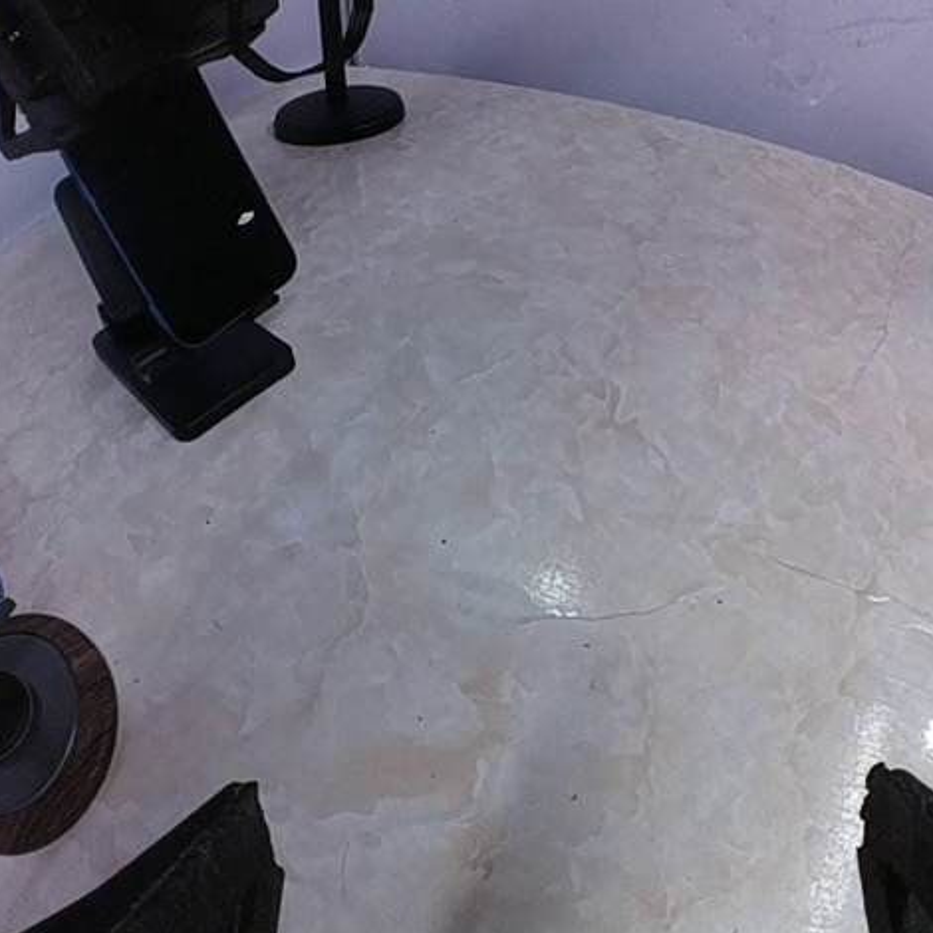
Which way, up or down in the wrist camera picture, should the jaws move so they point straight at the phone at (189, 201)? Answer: Go up to aim at the phone at (189, 201).
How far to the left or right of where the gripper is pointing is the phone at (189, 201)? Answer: About 15.2 cm to the left.
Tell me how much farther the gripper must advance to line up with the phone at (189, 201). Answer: The phone at (189, 201) is 21.0 cm ahead.
